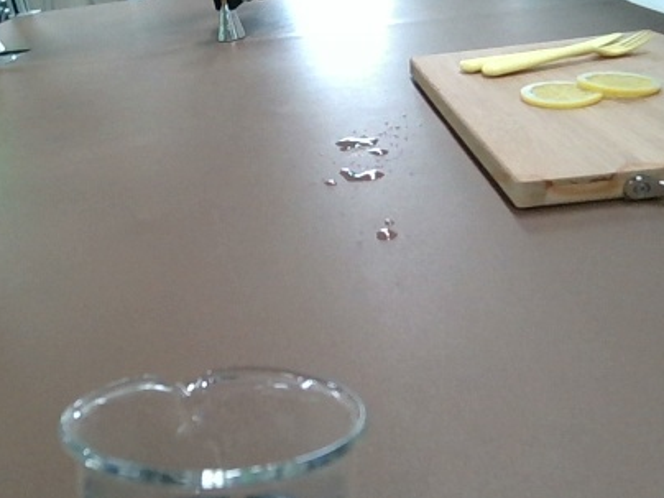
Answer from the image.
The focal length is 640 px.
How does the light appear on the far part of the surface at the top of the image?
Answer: Bright, washed-out glare
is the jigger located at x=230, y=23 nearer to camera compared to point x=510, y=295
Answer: no
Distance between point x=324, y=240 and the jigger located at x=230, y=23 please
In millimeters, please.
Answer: 662 mm
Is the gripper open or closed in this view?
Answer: It can't be determined, because no gripper fingers are clearly visible.
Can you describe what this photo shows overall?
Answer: A brown tabletop holds a wooden board with two lemon slices and pale yellow utensils, including a fork, on the right. Some drops of clear liquid are spilled near the middle, and the rim of a clear glass container is in the foreground. A shiny metallic object stands near the far edge at the top.
